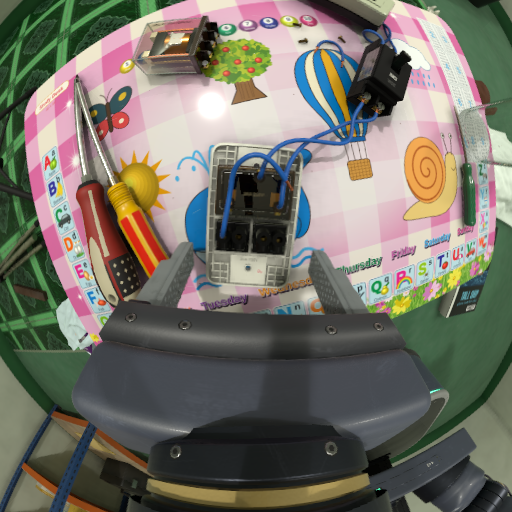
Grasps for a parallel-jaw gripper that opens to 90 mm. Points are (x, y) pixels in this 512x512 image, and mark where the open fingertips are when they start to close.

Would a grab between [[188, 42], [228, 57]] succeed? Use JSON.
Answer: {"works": true}

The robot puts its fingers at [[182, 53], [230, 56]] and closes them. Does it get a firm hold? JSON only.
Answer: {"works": true}

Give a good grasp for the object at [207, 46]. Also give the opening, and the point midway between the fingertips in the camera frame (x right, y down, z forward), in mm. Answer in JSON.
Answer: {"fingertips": [[188, 50], [227, 50]], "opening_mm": 34, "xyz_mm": [-40, -172, 121]}

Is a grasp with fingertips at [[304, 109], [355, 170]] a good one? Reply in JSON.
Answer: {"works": true}

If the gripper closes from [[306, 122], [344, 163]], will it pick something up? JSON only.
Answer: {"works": true}

